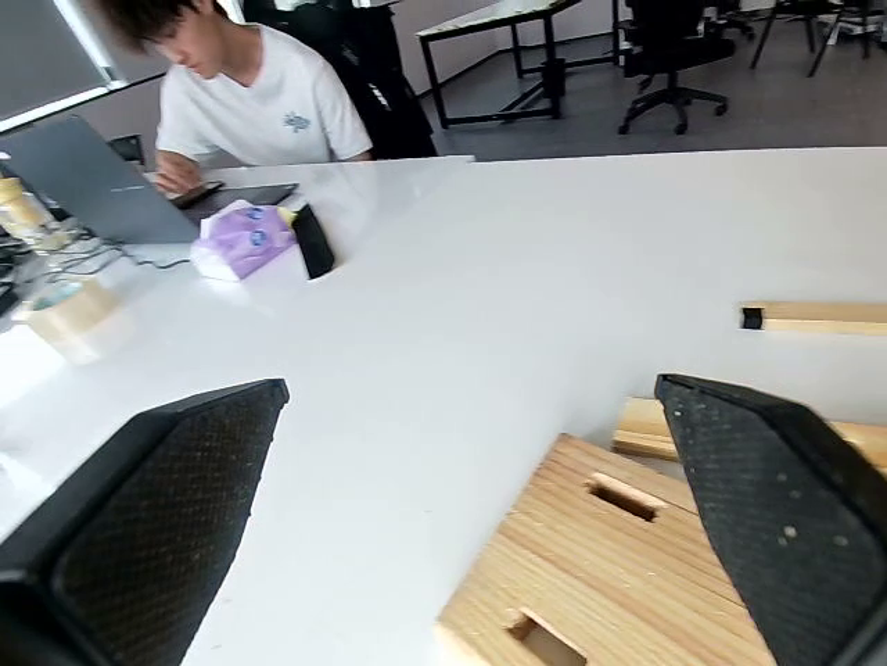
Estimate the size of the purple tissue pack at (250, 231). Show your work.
True span: about 15.2 cm
Edge pixels: (196, 267), (285, 209)
Span in the image = sqrt((285 - 196)^2 + (267 - 209)^2) = 106 px
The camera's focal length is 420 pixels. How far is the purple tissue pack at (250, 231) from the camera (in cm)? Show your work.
Depth = focal length * true span / span in the image = 420 * 15.2 / 106 = 60.2 cm
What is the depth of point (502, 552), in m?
0.23
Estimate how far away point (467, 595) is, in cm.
21.2
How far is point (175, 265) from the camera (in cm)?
72.1
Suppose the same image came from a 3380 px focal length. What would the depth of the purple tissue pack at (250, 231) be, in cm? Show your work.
Depth = focal length * true span / span in the image = 3380 * 15.2 / 106 = 484.7 cm
